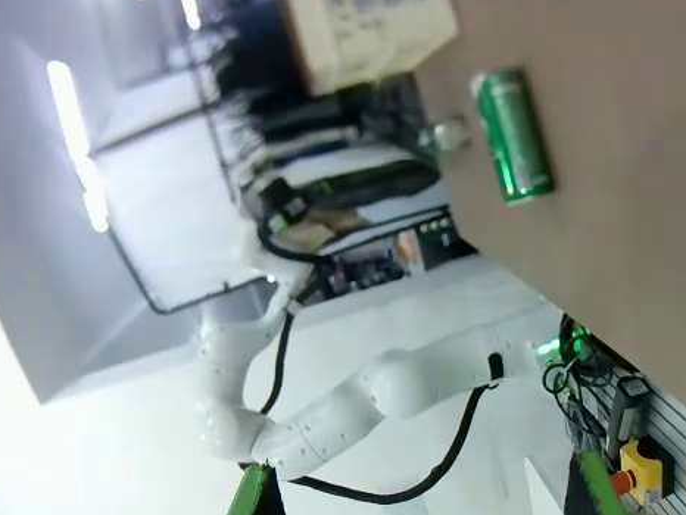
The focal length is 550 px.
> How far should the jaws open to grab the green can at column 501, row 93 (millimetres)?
52 mm
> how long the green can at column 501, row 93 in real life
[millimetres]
131 mm
